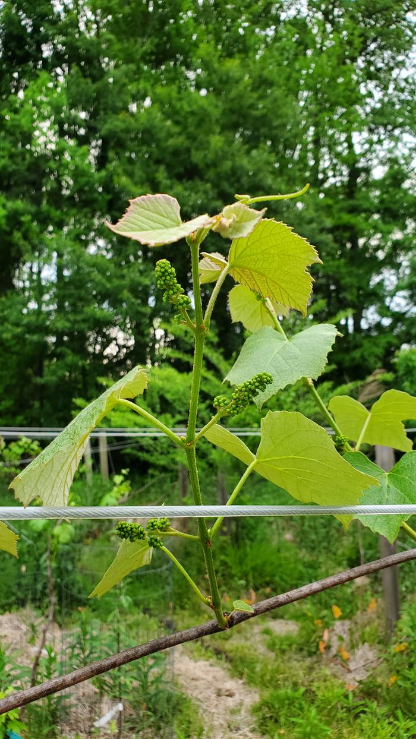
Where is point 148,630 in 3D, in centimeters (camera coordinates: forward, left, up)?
(179, 17, -76)

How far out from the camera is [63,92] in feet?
19.7

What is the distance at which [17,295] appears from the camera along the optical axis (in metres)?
5.89

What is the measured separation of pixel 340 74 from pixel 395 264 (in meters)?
2.44

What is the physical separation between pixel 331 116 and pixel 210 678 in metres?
6.73

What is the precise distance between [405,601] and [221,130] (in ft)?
17.6

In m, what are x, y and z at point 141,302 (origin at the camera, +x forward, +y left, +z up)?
(5.70, 0.62, 0.62)

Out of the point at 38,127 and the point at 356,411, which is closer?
the point at 356,411

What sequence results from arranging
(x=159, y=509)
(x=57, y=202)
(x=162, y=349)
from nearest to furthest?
(x=159, y=509), (x=162, y=349), (x=57, y=202)

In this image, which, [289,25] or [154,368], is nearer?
[154,368]

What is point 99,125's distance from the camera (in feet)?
20.1

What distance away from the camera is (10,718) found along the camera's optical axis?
1112 mm

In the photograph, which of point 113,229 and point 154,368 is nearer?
point 113,229

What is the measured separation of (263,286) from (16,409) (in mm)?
6449

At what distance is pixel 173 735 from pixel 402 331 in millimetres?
5624

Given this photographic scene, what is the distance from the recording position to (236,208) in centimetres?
28

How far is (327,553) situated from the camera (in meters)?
2.73

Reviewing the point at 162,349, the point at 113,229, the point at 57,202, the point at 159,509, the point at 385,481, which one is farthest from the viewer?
the point at 57,202

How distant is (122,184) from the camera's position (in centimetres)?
568

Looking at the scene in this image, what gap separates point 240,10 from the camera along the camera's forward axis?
24.5 feet

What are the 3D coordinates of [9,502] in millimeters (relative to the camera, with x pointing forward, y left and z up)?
(3197, 1030, -693)

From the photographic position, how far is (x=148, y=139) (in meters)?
6.11

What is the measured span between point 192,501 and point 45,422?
3364 mm
